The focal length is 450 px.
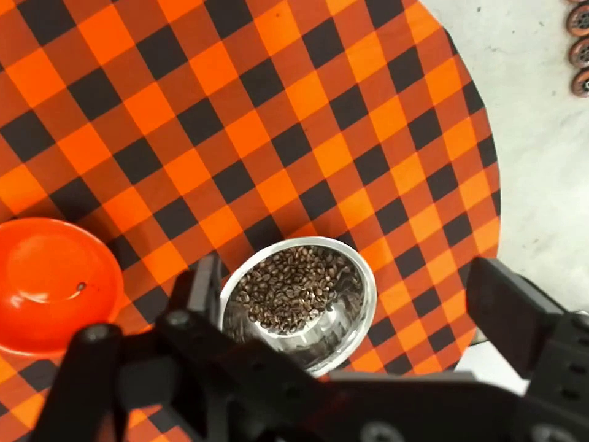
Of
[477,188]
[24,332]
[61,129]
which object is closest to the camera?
[61,129]

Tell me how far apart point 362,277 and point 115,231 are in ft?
0.969

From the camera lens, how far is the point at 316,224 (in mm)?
575

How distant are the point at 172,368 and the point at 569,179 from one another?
1.762 metres

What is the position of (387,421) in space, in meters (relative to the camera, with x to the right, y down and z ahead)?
(0.015, 0.034, 0.077)

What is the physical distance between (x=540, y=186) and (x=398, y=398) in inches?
65.78

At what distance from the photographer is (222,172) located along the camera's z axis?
1.681 ft

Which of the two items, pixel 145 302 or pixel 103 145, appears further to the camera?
pixel 145 302

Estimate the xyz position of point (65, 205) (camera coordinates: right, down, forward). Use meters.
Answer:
(-0.248, -0.016, 0.470)

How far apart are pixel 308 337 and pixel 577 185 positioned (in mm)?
1394

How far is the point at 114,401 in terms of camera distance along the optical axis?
8.6 cm

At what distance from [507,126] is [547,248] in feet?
1.717

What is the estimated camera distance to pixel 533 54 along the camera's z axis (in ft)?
4.487

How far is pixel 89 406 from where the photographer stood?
0.264 feet

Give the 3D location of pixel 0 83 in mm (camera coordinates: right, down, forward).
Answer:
(-282, -132, 411)

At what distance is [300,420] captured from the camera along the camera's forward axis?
0.077 m

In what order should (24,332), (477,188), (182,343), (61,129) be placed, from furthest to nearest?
(477,188), (24,332), (61,129), (182,343)

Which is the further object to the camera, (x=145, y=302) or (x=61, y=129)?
(x=145, y=302)

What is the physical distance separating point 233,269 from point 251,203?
0.089 metres

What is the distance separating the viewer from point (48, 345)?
1.590ft

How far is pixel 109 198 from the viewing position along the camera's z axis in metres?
0.482

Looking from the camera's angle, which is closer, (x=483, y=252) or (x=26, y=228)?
(x=26, y=228)

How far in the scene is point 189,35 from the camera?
0.451 m
